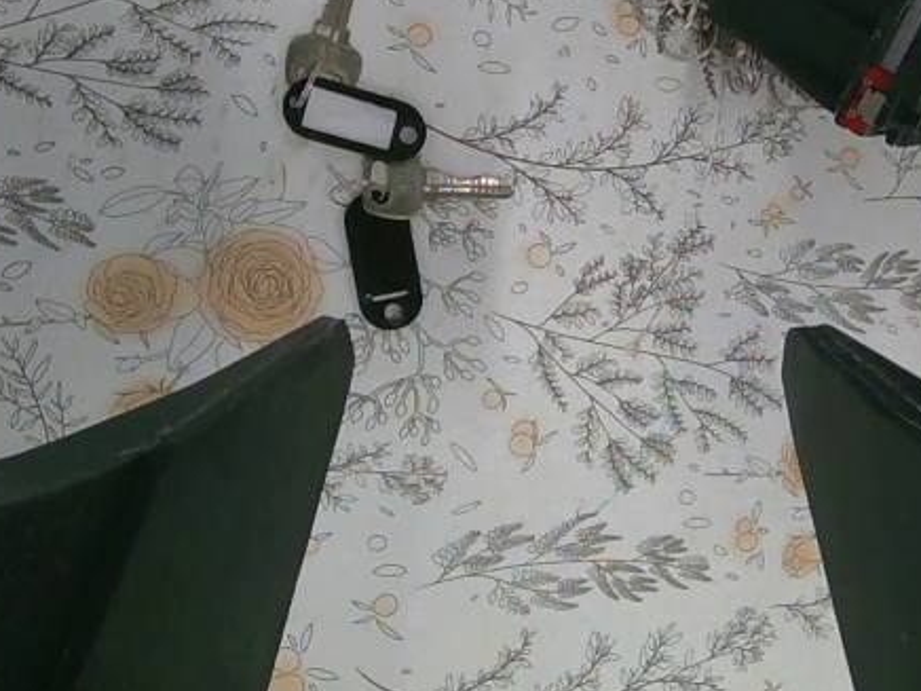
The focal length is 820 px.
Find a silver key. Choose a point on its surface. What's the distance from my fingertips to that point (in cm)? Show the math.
Where the fingertips would meet: at (563, 340), depth ≈ 14.9 cm
Silver key: at (398, 189), depth ≈ 28.6 cm
Ahead = object depth - fingertip depth = 28.6 - 14.9 = 13.7 cm
Right of the fingertips ≈ -6.1 cm
Down from the fingertips ≈ -3.5 cm
Distance = sqrt(ahead^2 + right^2 + down^2) = sqrt(13.7^2 + (-6.1)^2 + (-3.5)^2) = 15.4 cm
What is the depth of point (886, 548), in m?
0.105
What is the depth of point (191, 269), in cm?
27.2
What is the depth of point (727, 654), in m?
0.322
